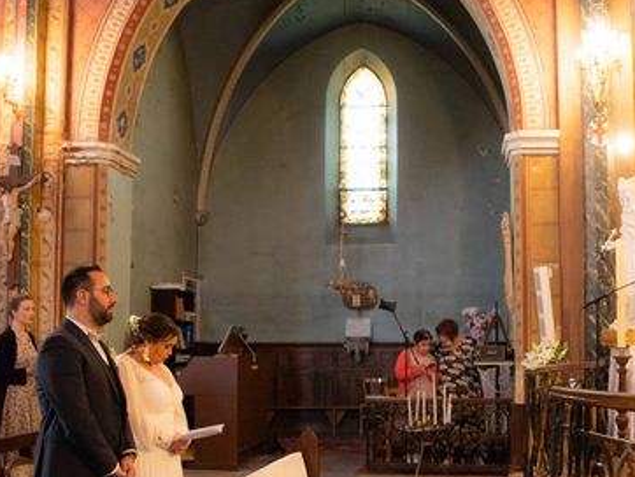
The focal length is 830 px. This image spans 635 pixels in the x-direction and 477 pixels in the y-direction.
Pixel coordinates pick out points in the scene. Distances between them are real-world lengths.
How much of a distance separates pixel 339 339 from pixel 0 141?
6615mm

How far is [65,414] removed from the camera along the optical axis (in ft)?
10.6

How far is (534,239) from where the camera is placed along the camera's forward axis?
8099 millimetres

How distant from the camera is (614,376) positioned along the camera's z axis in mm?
5765

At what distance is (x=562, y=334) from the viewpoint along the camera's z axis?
310 inches

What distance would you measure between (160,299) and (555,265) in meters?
6.38

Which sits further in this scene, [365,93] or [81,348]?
[365,93]

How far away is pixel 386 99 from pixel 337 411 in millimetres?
5462

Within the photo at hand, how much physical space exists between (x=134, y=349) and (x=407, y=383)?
4.08 m

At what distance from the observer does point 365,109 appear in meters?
14.7

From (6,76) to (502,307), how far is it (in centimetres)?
818

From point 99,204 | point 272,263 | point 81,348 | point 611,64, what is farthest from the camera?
point 272,263

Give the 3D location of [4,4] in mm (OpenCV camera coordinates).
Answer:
(-3270, -2447, 9328)

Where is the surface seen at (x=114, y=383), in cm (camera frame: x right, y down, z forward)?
(-84, 60, 352)

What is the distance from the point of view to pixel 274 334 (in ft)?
46.4

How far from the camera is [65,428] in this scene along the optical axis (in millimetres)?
3249

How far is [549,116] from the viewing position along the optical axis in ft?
26.9

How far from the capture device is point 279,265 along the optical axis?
14381 millimetres

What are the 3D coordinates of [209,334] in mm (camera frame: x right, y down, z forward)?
(-1838, 1652, 14464)

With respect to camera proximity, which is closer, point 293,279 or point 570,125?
point 570,125

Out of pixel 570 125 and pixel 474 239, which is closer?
pixel 570 125

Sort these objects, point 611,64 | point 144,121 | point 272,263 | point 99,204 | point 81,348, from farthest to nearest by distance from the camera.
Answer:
point 272,263, point 144,121, point 99,204, point 611,64, point 81,348

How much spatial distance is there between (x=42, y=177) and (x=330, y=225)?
6.36m
